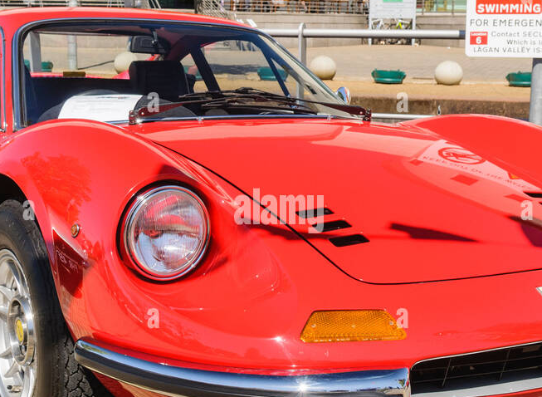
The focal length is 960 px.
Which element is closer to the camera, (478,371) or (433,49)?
(478,371)

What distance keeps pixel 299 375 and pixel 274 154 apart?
962 mm

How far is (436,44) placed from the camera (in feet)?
112

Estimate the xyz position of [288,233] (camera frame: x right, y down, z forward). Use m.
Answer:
(0.05, 0.10, 2.73)

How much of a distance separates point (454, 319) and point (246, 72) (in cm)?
193

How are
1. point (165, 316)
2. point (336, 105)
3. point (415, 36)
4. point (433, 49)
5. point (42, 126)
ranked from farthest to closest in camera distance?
point (433, 49)
point (415, 36)
point (336, 105)
point (42, 126)
point (165, 316)

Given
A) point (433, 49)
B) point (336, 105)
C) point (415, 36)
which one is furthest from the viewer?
point (433, 49)

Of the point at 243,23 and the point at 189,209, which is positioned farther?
the point at 243,23

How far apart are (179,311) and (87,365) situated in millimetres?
340

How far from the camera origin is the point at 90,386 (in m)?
2.89

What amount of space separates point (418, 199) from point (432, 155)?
0.50 meters

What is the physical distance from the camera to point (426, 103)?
1493cm

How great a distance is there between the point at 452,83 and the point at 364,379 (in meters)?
16.6

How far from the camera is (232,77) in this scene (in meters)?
4.12

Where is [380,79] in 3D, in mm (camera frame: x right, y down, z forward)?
(2077, -2249, 18320)

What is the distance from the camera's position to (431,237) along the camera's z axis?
288 cm

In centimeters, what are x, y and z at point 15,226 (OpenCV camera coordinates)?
(-82, 9, 307)

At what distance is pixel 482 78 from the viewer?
2085 cm

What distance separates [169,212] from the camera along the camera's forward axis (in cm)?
268

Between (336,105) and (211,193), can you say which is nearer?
(211,193)

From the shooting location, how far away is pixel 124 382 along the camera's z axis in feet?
8.45

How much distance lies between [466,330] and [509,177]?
3.71 feet

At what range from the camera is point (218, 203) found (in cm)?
271
